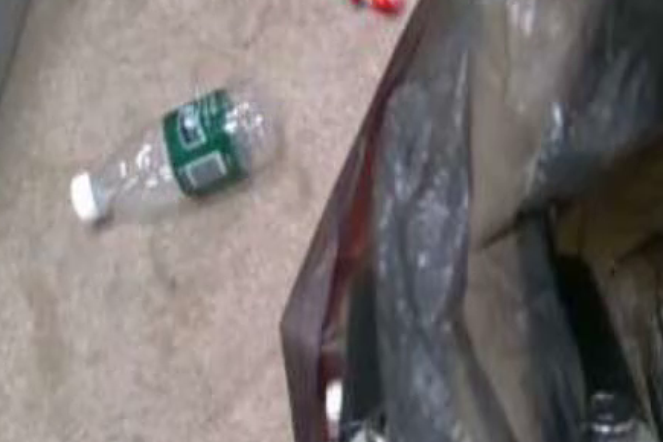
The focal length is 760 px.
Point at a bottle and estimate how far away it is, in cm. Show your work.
Pixel: (214, 140)
Opposite edges: (75, 210), (266, 115)
Apparent size = √((266 − 75)² + (210 − 115)²) = 213 px
Actual size ≈ 18.8 cm
Distance = focal length × actual size ÷ apparent size = 760 × 18.8 ÷ 213 = 67.1 cm
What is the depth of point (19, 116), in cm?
81.1
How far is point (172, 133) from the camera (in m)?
0.684
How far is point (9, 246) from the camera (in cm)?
72.9
